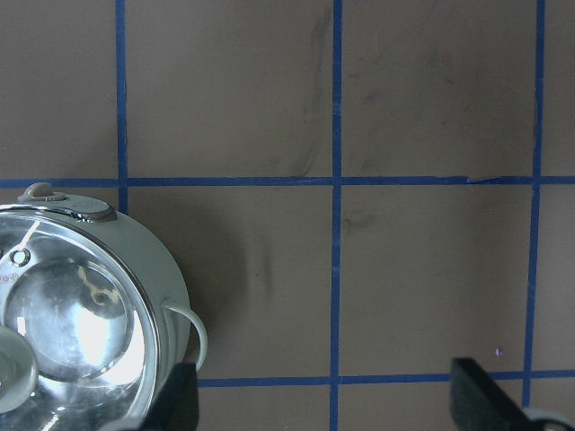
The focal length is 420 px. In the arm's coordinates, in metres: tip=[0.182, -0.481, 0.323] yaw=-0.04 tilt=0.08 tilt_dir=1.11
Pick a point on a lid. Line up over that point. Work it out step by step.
Lid: at (78, 355)
Spot straight below the gripper: (291, 260)
Error right in the picture ≈ -0.225 m
Error up in the picture ≈ -0.089 m
Picture right, in the arm's axes = (cos(yaw), sin(yaw)) = (cos(-0.04), sin(-0.04)) = (0.999, -0.040)
Picture up, in the arm's axes = (-sin(yaw), cos(yaw)) = (0.040, 0.999)
Move = error right × picture right + error up × picture up = -0.225 × (0.999, -0.040) + (-0.089) × (0.040, 0.999) = (-0.228, -0.080) m
New position = tip + move = (0.182, -0.481) + (-0.228, -0.080) = (-0.046, -0.561) m
Length of the move = √((-0.228)² + (-0.080)²) = 0.242 m
Lined up to begin with (within 0.02 m)? 0.242 ≥ 0.02, so no
